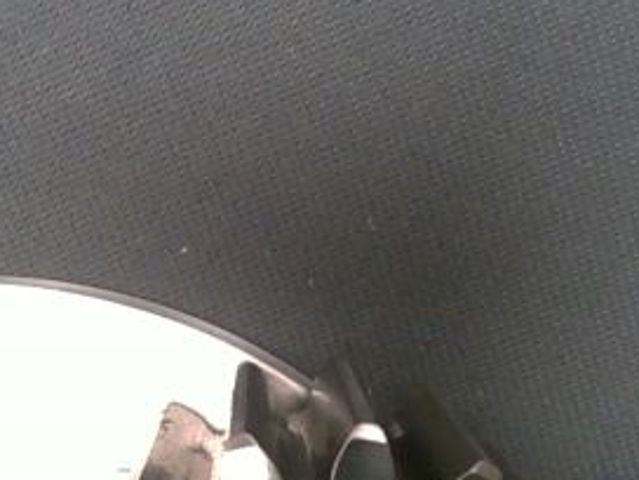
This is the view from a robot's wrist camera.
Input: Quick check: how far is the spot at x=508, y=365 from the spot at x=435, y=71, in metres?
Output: 0.035
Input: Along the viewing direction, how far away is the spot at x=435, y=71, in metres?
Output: 0.103
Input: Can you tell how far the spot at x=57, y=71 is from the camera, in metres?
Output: 0.099
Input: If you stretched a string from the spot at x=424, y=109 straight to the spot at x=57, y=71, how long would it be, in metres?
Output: 0.041
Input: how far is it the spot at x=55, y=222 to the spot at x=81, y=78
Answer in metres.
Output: 0.016
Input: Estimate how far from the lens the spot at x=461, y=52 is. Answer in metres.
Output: 0.103
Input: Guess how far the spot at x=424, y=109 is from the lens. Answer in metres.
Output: 0.103
